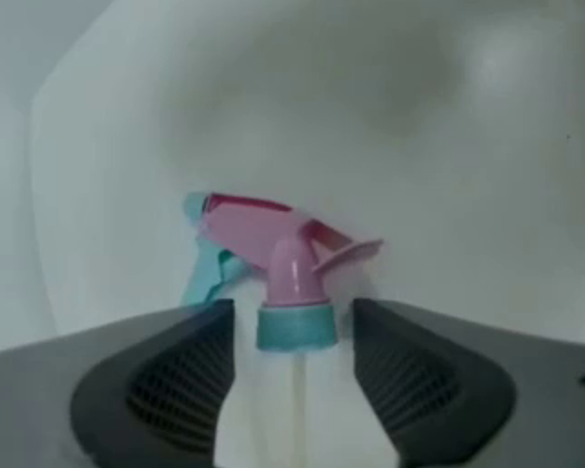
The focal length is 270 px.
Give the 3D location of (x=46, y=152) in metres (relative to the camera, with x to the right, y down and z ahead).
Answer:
(-0.252, -0.069, 0.218)

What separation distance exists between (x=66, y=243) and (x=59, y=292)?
0.149ft

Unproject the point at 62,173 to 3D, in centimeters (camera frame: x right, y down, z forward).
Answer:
(-20.5, -4.3, 20.1)

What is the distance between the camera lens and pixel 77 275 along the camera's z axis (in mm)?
188

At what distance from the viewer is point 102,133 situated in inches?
7.05

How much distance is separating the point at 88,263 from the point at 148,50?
16.5cm

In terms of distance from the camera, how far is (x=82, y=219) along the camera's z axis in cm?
18.5

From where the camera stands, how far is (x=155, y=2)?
0.535ft

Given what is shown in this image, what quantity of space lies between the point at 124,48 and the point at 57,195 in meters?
0.143

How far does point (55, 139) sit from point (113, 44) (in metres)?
0.110

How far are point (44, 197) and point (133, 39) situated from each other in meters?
0.173

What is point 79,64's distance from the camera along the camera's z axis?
0.203m

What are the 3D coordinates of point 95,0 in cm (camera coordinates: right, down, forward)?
(-52.0, -55.7, 44.9)

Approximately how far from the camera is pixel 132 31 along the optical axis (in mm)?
172

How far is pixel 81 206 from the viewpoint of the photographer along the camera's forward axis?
18.7 cm

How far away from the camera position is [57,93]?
219mm

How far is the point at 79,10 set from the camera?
15.11 inches
